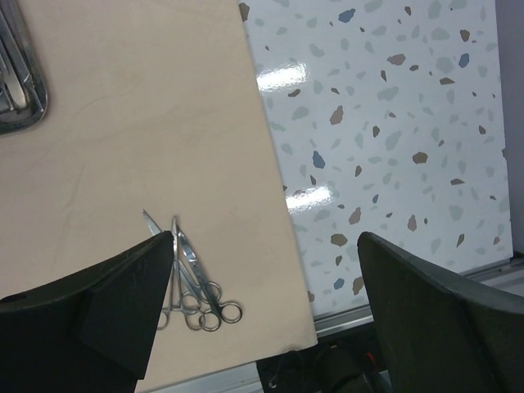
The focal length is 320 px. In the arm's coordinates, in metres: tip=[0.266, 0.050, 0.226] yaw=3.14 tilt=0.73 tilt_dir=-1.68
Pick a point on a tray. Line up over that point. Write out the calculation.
Tray: at (20, 91)
Where the gripper would land: (249, 188)
Error right in the picture ≈ -0.223 m
Error up in the picture ≈ 0.102 m
Picture right, in the arm's axes = (cos(yaw), sin(yaw)) = (cos(3.14), sin(3.14)) = (-1.000, 0.002)
Picture up, in the arm's axes = (-sin(yaw), cos(yaw)) = (-0.002, -1.000)
Move = error right × picture right + error up × picture up = -0.223 × (-1.000, 0.002) + 0.102 × (-0.002, -1.000) = (0.223, -0.102) m
New position = tip + move = (0.266, 0.050) + (0.223, -0.102) = (0.489, -0.052) m
Length of the move = √(0.223² + (-0.102)²) = 0.245 m
Lined up already (within 0.02 m)? 0.245 ≥ 0.02, so no
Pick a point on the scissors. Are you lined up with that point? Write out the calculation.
Scissors: at (192, 287)
Where the gripper would land: (249, 188)
Error right in the picture ≈ -0.067 m
Error up in the picture ≈ -0.114 m
Picture right, in the arm's axes = (cos(yaw), sin(yaw)) = (cos(3.14), sin(3.14)) = (-1.000, 0.002)
Picture up, in the arm's axes = (-sin(yaw), cos(yaw)) = (-0.002, -1.000)
Move = error right × picture right + error up × picture up = -0.067 × (-1.000, 0.002) + (-0.114) × (-0.002, -1.000) = (0.067, 0.114) m
New position = tip + move = (0.266, 0.050) + (0.067, 0.114) = (0.333, 0.164) m
Length of the move = √(0.067² + 0.114²) = 0.132 m
Lined up (within 0.02 m)? 0.132 ≥ 0.02, so no
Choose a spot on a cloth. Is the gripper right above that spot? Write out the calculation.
Cloth: at (148, 123)
Where the gripper would land: (249, 188)
Error right in the picture ≈ -0.103 m
Error up in the picture ≈ 0.072 m
Picture right, in the arm's axes = (cos(yaw), sin(yaw)) = (cos(3.14), sin(3.14)) = (-1.000, 0.002)
Picture up, in the arm's axes = (-sin(yaw), cos(yaw)) = (-0.002, -1.000)
Move = error right × picture right + error up × picture up = -0.103 × (-1.000, 0.002) + 0.072 × (-0.002, -1.000) = (0.103, -0.072) m
New position = tip + move = (0.266, 0.050) + (0.103, -0.072) = (0.369, -0.022) m
Length of the move = √(0.103² + (-0.072)²) = 0.126 m
Lined up (within 0.02 m)? 0.126 ≥ 0.02, so no
